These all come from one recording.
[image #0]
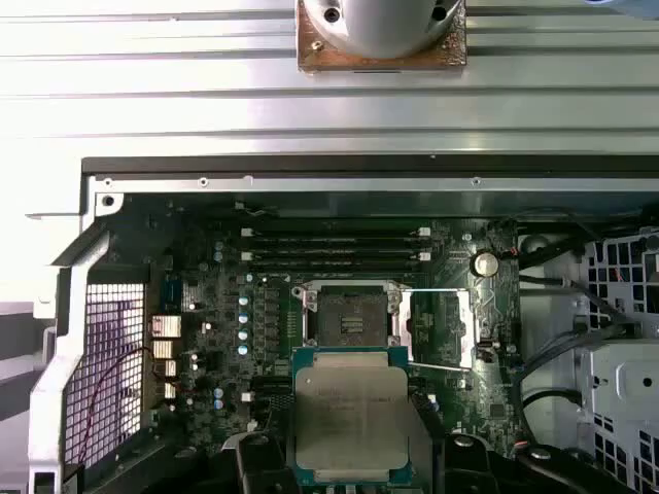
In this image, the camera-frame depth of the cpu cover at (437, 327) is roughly 13.6 inches.
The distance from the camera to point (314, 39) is 14.8 inches.
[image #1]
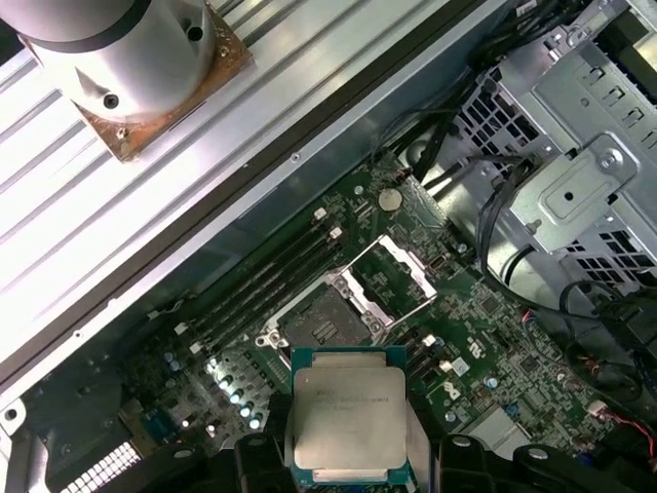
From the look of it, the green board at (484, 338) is 13.4 inches from the camera.
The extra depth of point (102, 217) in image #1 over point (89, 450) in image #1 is 4.5 inches.
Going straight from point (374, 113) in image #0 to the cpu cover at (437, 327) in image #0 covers 8.0 inches.
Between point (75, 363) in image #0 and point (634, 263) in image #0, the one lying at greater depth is point (634, 263) in image #0.
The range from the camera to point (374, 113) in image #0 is 15.0 inches.
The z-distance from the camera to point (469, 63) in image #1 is 12.3 inches.
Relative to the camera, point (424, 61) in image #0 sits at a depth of 14.7 inches.
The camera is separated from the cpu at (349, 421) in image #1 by 5.9 inches.
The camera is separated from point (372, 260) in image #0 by 13.8 inches.
